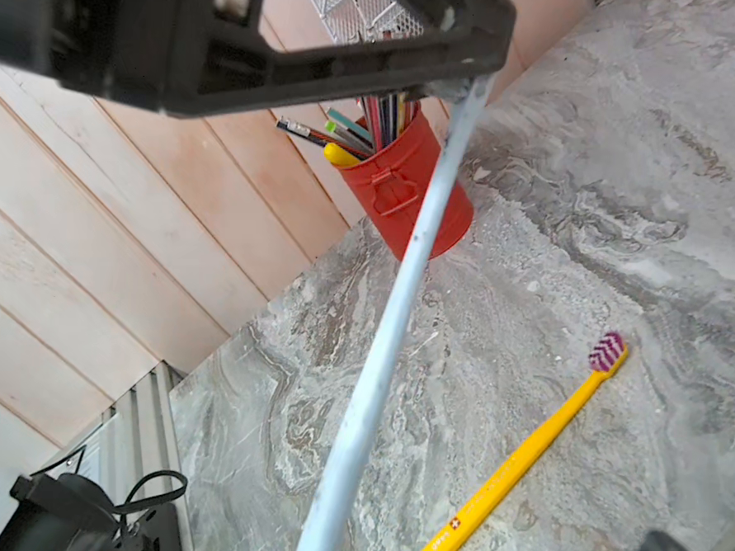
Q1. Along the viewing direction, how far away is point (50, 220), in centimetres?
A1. 57.4 centimetres.

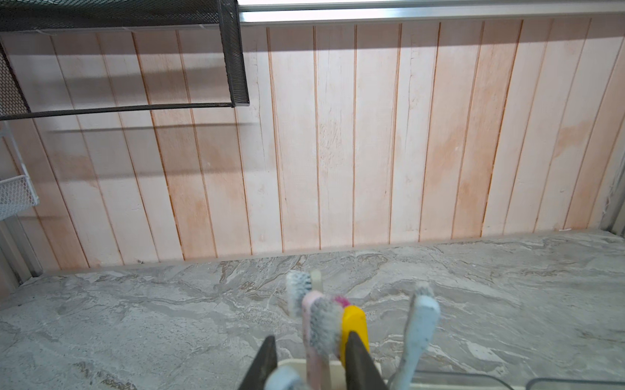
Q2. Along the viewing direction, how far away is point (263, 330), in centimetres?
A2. 32.0 centimetres.

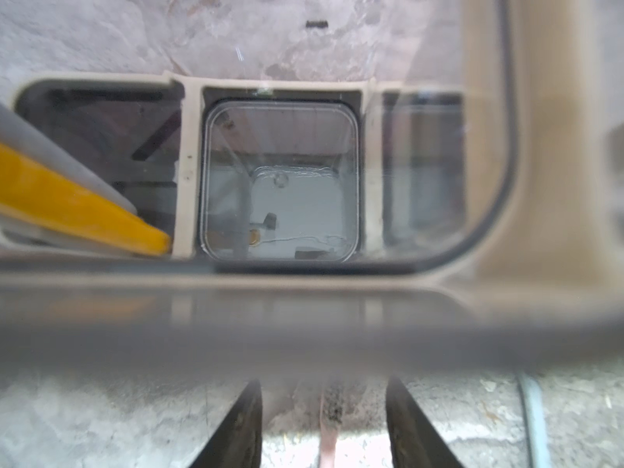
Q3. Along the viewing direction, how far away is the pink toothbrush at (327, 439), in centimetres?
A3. 11.0 centimetres.

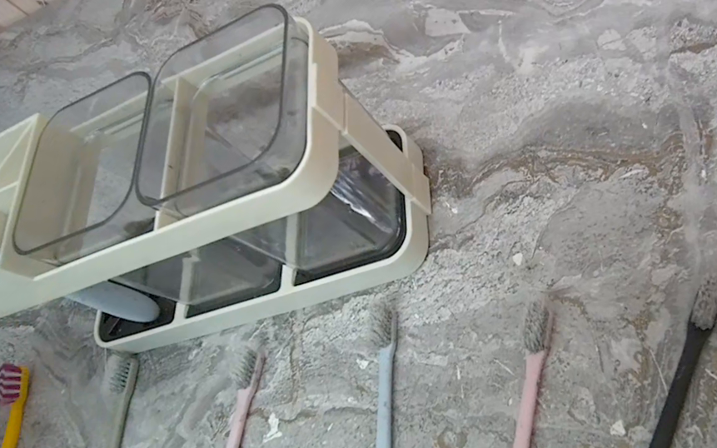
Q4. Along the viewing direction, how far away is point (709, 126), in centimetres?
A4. 23.7 centimetres.

